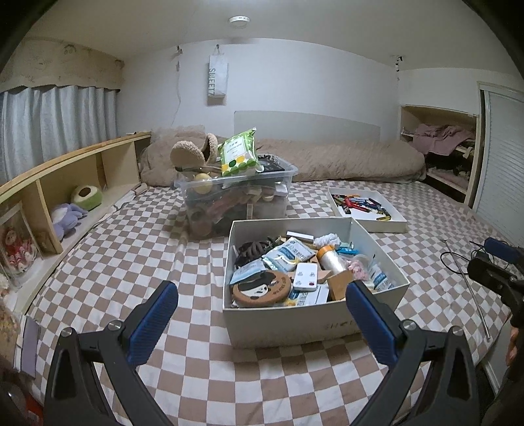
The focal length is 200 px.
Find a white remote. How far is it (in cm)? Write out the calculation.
Pixel: (305, 277)
Edge pixels: (294, 276), (317, 277)
Size in the image = √((317 - 294)² + (277 - 276)²) = 23 px
True size ≈ 4.0 cm
Distance from the camera = focal length × true size / size in the image = 200 × 4.0 / 23 = 34.8 cm
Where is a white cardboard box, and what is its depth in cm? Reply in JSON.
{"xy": [288, 323], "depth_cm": 26.1}
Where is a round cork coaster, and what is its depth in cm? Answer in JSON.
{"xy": [262, 288], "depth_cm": 30.8}
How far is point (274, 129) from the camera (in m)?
1.26
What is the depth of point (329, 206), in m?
0.81
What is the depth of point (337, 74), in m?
1.08
